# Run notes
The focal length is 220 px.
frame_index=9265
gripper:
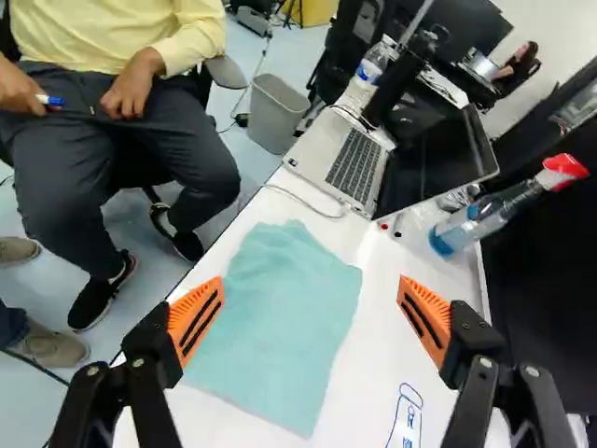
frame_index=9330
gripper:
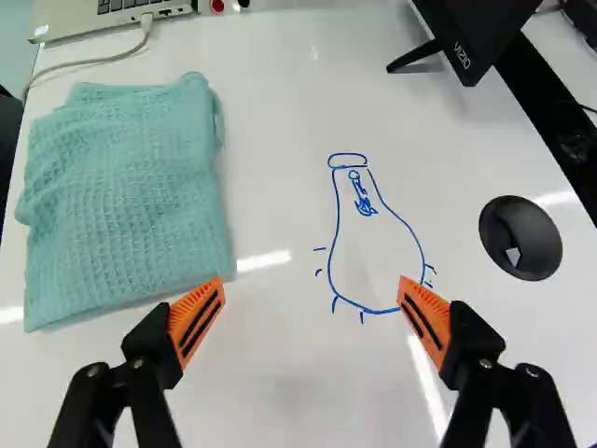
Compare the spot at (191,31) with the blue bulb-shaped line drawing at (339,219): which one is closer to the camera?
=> blue bulb-shaped line drawing at (339,219)
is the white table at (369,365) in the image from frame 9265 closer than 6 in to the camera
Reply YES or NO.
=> NO
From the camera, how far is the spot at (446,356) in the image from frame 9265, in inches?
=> 4.6
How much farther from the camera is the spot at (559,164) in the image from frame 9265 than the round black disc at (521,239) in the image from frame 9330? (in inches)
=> 5.1
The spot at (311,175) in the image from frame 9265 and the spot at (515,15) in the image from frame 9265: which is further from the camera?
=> spot at (515,15) in the image from frame 9265
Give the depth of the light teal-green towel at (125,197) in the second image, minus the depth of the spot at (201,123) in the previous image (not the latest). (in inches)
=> -16.1
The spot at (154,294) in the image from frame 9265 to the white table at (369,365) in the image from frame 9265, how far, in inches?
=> 36.5
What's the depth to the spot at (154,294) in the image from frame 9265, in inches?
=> 35.8
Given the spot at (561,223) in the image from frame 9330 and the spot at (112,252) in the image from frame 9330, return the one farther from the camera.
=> spot at (561,223) in the image from frame 9330
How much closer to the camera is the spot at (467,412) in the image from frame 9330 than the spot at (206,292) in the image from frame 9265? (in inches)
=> 2.9
